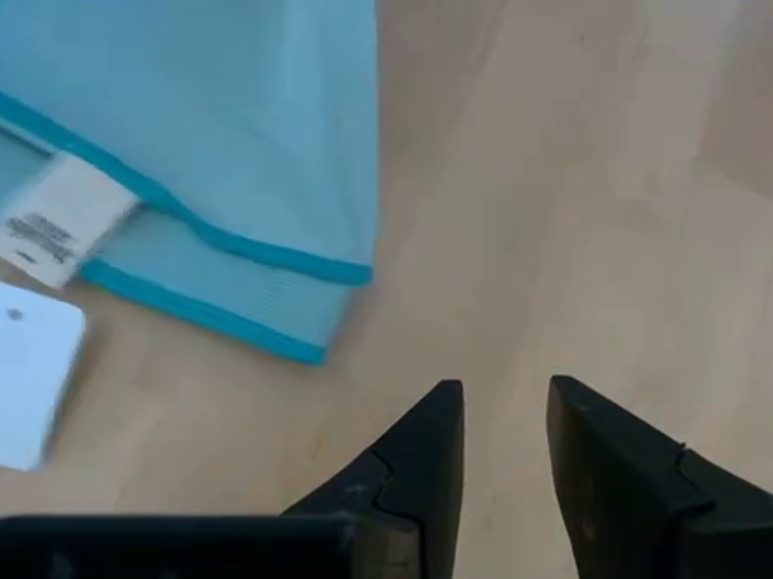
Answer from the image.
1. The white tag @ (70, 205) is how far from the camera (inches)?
I'd say 6.7 in.
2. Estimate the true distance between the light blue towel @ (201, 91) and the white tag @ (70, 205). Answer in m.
It comes to 0.056 m.
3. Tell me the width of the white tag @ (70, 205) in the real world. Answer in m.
roughly 0.037 m
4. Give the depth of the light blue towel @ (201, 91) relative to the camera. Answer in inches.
About 7.4 in from the camera.
